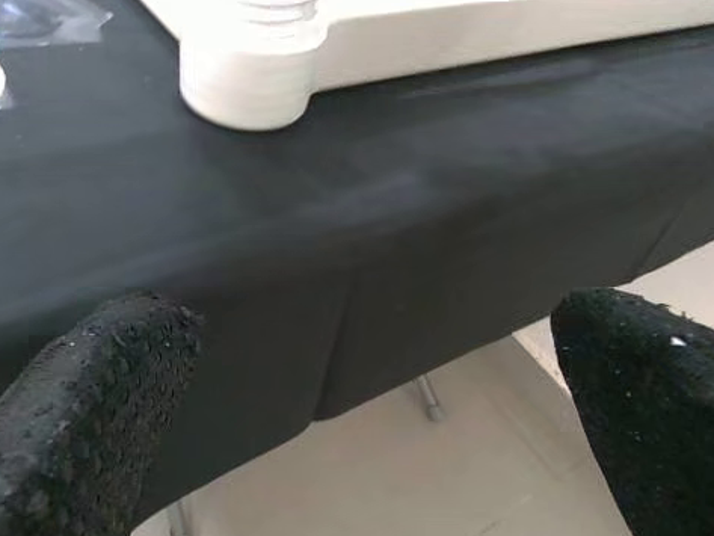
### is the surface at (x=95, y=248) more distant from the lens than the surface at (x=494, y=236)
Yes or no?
no

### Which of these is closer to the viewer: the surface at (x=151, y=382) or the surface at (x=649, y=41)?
surface at (x=151, y=382)

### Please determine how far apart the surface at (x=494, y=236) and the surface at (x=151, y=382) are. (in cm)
20.8

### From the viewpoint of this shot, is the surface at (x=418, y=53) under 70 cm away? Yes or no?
yes

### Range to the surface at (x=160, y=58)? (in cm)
26.4

